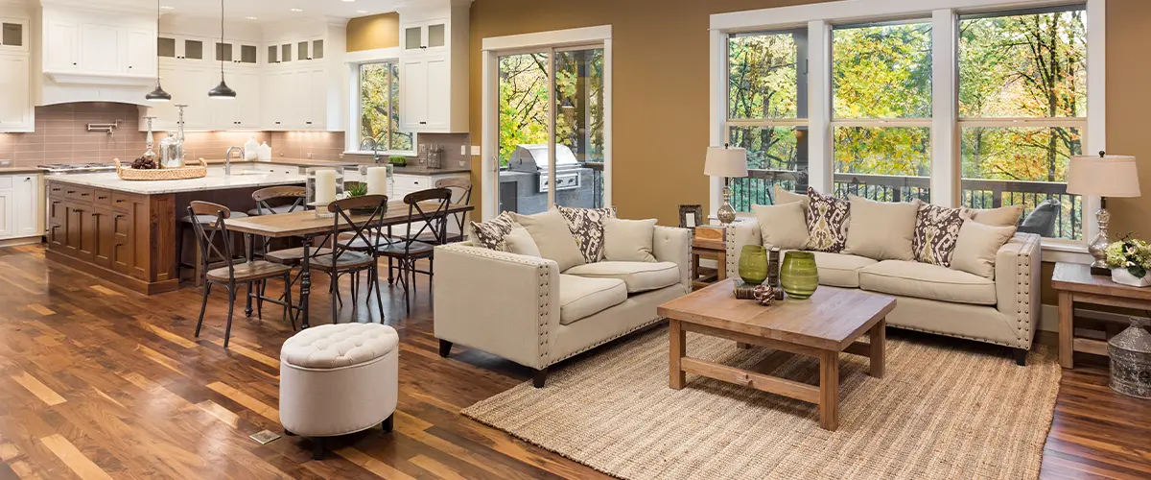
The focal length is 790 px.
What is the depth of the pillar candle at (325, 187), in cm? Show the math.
Edge pixels: (325, 169), (325, 205)
Physical size ≈ 24.8 cm
Apparent size = 205 − 169 = 36 px
Distance = focal length × physical size / apparent size = 790 × 24.8 / 36 = 544.2 cm
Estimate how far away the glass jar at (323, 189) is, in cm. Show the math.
Edge pixels: (325, 167), (325, 216)
Physical size ≈ 33.5 cm
Apparent size = 216 − 167 = 49 px
Distance = focal length × physical size / apparent size = 790 × 33.5 / 49 = 540.1 cm
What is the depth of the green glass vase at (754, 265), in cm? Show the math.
Edge pixels: (752, 244), (752, 286)
Physical size ≈ 20.8 cm
Apparent size = 286 − 244 = 42 px
Distance = focal length × physical size / apparent size = 790 × 20.8 / 42 = 391.2 cm
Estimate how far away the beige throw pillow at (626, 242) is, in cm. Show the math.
Edge pixels: (603, 239), (652, 239)
Physical size ≈ 31.7 cm
Apparent size = 652 − 603 = 49 px
Distance = focal length × physical size / apparent size = 790 × 31.7 / 49 = 511.1 cm
